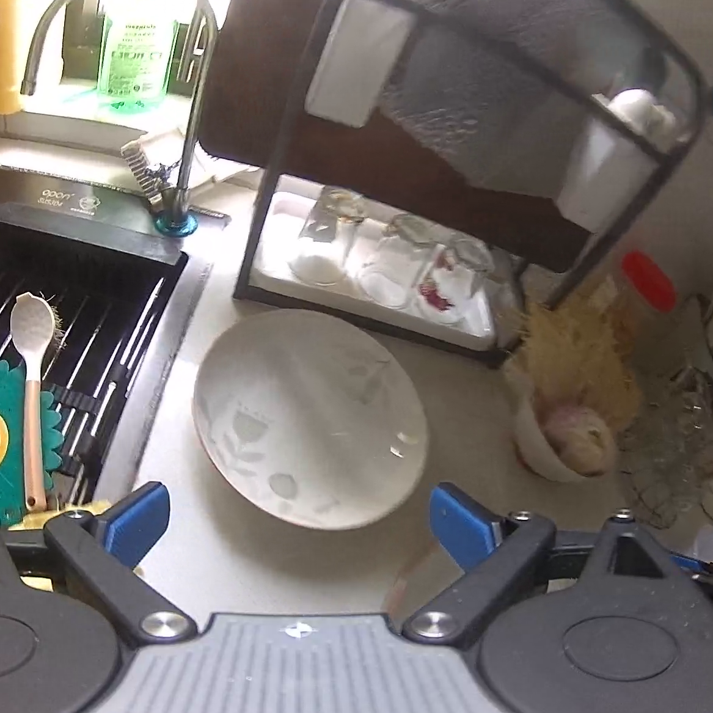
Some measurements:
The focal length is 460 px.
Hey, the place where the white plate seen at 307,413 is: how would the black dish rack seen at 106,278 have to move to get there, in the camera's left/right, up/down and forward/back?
right: 20 centimeters; down: 13 centimeters; back: 6 centimeters
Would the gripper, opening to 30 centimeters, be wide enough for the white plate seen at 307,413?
yep
